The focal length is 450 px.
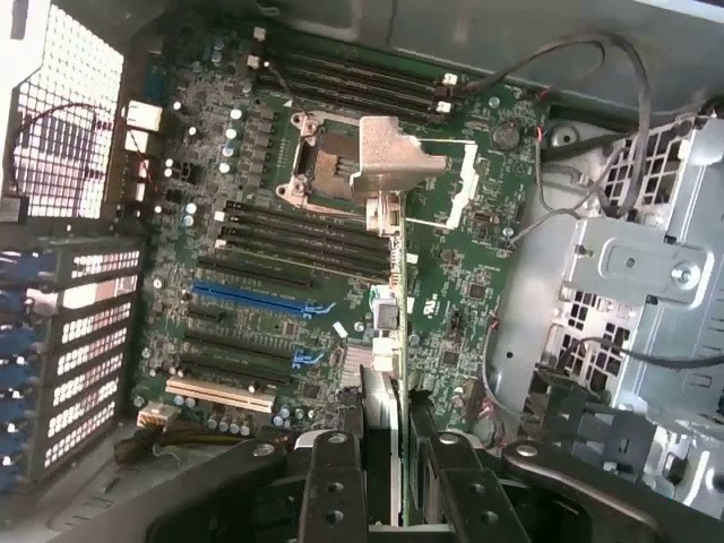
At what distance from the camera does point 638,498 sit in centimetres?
8.2

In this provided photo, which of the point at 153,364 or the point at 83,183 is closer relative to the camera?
the point at 83,183

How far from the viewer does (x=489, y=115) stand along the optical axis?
0.34 meters

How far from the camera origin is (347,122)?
34.3 centimetres

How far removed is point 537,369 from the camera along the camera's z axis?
0.32 metres

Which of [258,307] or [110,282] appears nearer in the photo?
[110,282]

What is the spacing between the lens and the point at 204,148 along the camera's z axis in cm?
34.4

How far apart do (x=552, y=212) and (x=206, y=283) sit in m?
0.27

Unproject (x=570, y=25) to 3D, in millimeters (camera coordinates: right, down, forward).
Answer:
(117, -140, 245)

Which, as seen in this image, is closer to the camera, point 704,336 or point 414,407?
point 414,407

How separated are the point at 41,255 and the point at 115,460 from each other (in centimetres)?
15.1

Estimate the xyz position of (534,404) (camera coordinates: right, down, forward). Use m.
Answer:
(0.123, 0.090, 0.313)

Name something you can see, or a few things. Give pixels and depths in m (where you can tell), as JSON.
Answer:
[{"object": "metal drive cage", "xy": [645, 294], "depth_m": 0.281}, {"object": "gpu", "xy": [388, 171]}]

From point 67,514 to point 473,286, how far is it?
30.9 cm

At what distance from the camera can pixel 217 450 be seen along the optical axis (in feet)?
1.16

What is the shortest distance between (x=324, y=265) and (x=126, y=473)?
0.659ft

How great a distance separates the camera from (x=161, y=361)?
0.36 meters

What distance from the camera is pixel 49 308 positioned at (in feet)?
0.82
